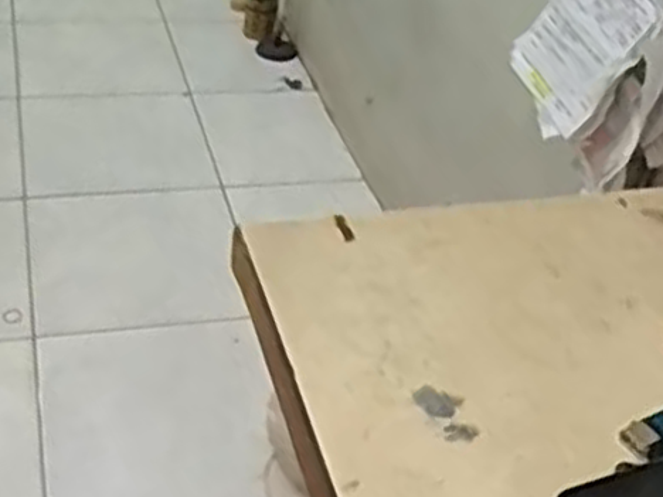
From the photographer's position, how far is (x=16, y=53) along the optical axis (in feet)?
7.543

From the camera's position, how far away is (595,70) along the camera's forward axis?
104.6 cm

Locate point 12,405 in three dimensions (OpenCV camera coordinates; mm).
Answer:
(-468, 231, 1356)

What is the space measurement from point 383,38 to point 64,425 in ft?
3.575

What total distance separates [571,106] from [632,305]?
0.491 m

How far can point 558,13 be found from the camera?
1093mm

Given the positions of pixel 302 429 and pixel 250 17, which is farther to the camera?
pixel 250 17

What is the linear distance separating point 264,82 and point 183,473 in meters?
1.265

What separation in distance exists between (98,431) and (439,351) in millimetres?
908

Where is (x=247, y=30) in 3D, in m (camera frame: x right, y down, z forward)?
(-0.230, -0.595, 2.545)

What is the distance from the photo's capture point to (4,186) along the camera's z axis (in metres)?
2.005

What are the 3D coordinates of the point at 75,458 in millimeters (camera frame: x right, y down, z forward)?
(-360, 296, 1310)

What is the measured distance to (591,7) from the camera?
1.053 m

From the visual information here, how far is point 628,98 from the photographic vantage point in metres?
1.005

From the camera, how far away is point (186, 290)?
161.7 cm

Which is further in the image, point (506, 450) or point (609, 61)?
point (609, 61)

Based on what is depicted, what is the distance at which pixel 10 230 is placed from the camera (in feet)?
5.504

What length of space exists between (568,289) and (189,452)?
84.5 cm

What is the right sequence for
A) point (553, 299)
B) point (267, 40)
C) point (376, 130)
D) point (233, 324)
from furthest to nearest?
1. point (267, 40)
2. point (376, 130)
3. point (233, 324)
4. point (553, 299)

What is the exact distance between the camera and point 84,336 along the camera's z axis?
1519 millimetres

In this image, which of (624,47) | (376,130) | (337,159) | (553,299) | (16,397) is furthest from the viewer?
(337,159)

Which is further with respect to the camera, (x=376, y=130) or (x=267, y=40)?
(x=267, y=40)

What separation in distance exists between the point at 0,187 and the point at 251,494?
1.030 meters
